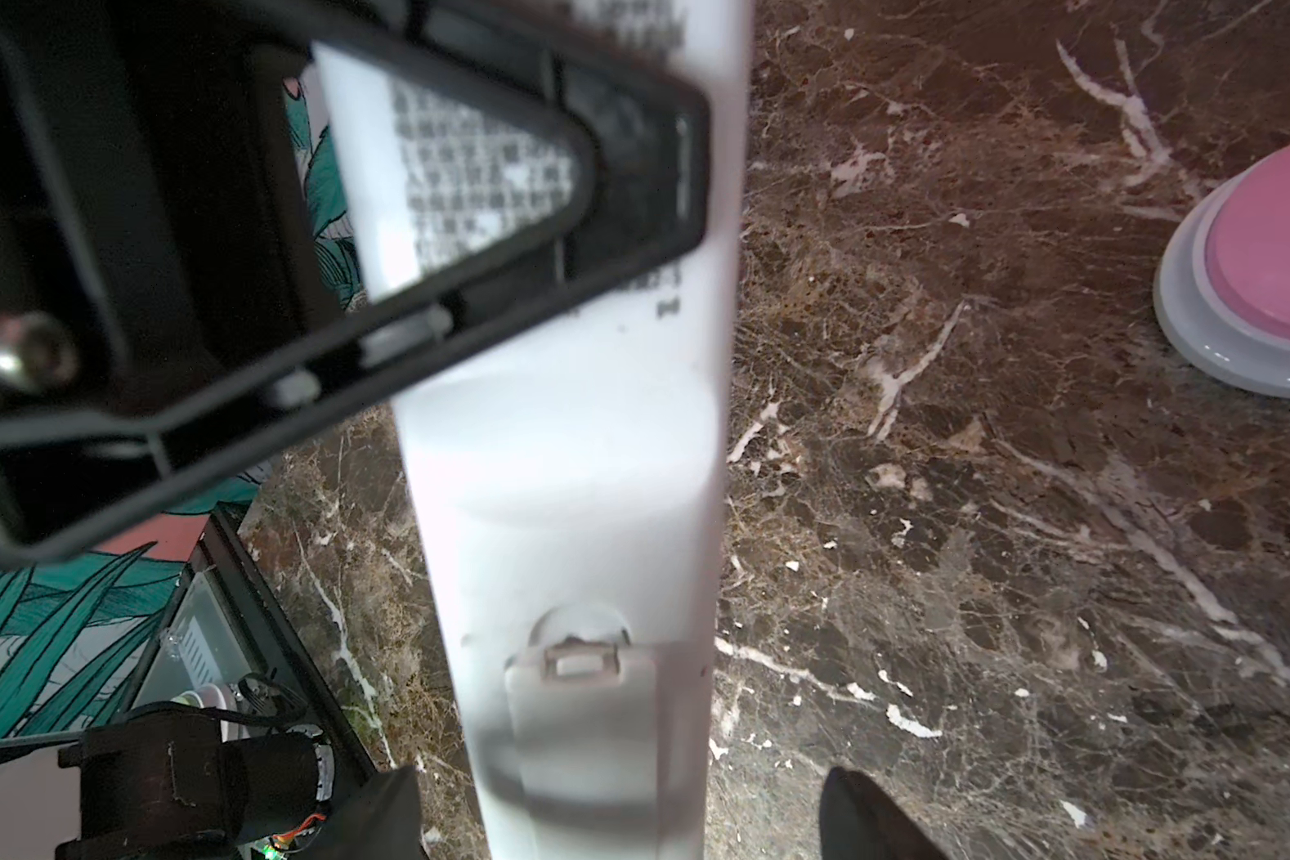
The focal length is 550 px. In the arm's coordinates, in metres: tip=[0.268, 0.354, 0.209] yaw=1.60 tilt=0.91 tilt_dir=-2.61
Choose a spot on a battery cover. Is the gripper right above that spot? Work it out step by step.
Battery cover: pixel (589, 745)
Where the gripper would land: (633, 794)
Error right in the picture ≈ -0.003 m
Error up in the picture ≈ 0.009 m
Picture right, in the arm's axes = (cos(yaw), sin(yaw)) = (cos(1.60), sin(1.60)) = (-0.029, 1.000)
Picture up, in the arm's axes = (-sin(yaw), cos(yaw)) = (-1.000, -0.029)
Move = error right × picture right + error up × picture up = -0.003 × (-0.029, 1.000) + 0.009 × (-1.000, -0.029) = (-0.009, -0.003) m
New position = tip + move = (0.268, 0.354) + (-0.009, -0.003) = (0.259, 0.351) m
Distance to move = √((-0.009)² + (-0.003)²) = 0.009 m
Lined up (within 0.02 m)? 0.009 < 0.02, so yes
